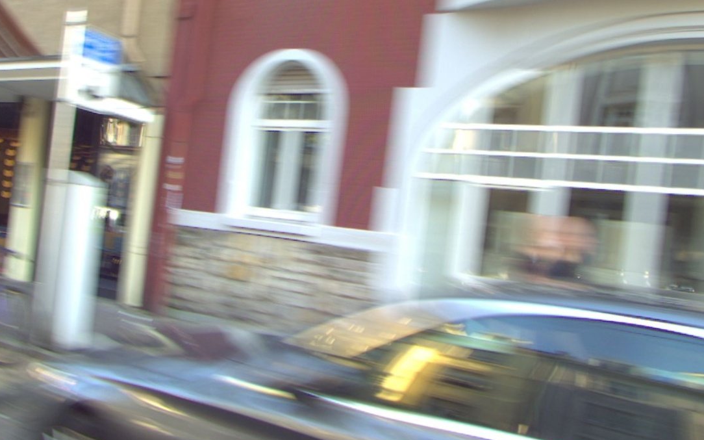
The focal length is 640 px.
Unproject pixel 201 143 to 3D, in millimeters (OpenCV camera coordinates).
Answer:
(-2034, -998, 8498)

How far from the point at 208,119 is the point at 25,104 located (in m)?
3.56

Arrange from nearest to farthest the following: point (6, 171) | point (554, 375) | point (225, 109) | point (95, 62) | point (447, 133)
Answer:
point (554, 375) → point (95, 62) → point (447, 133) → point (225, 109) → point (6, 171)

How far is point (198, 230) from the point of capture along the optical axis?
8.40m

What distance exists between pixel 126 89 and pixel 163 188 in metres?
1.39

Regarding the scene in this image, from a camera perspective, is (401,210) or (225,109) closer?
(401,210)

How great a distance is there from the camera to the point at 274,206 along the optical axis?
29.1ft

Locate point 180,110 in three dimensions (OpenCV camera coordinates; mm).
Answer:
(-2322, -1425, 8510)

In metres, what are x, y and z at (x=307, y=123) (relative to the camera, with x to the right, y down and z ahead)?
(-0.58, -1.18, 8.15)

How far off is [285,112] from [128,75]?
7.43 feet

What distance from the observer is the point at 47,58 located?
810 cm

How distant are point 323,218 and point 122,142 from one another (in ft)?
103

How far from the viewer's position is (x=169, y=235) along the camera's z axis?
333 inches

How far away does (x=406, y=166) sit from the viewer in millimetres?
7379

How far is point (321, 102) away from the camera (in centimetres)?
814

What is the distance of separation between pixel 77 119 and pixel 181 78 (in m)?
2.73

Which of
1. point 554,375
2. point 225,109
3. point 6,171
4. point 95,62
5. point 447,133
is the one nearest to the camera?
point 554,375

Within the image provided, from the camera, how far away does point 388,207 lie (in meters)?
7.42

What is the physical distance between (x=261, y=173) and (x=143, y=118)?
1.80m

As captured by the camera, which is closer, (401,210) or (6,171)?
(401,210)

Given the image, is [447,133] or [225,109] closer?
[447,133]

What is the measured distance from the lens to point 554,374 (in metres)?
3.35

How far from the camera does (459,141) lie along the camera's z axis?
7.43 meters
